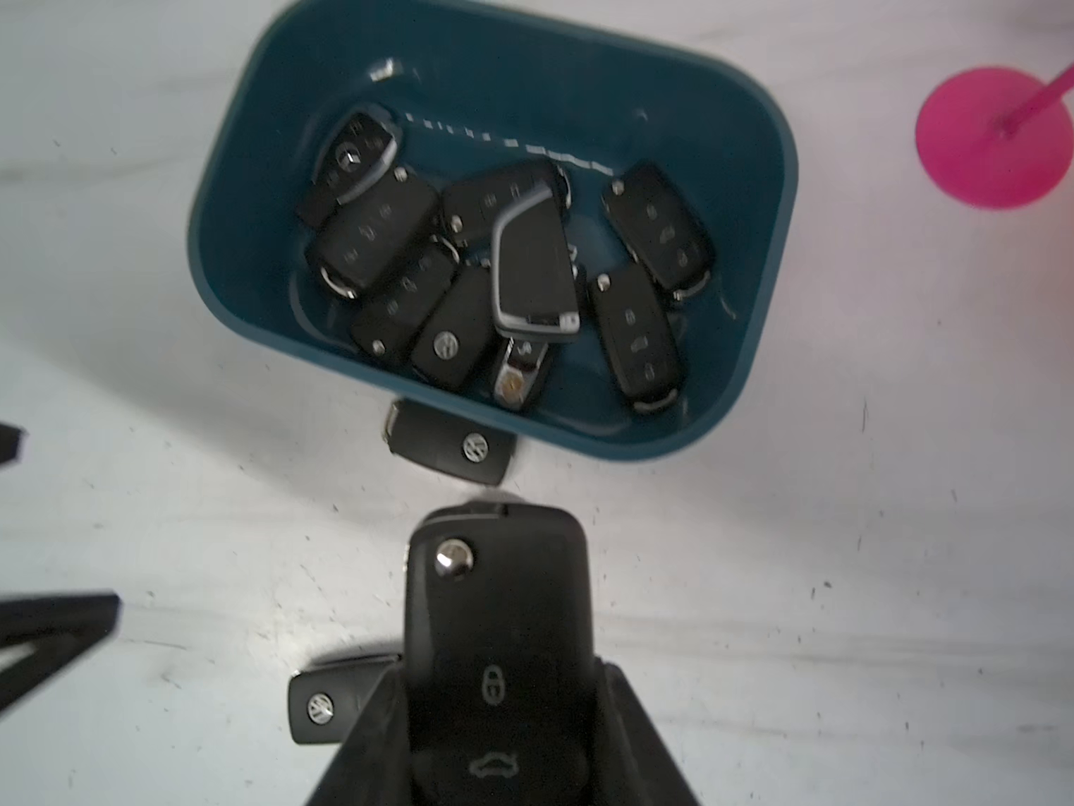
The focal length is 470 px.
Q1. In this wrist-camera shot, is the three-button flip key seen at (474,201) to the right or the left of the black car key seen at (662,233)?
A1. Left.

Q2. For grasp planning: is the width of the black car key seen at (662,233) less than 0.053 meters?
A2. Yes.

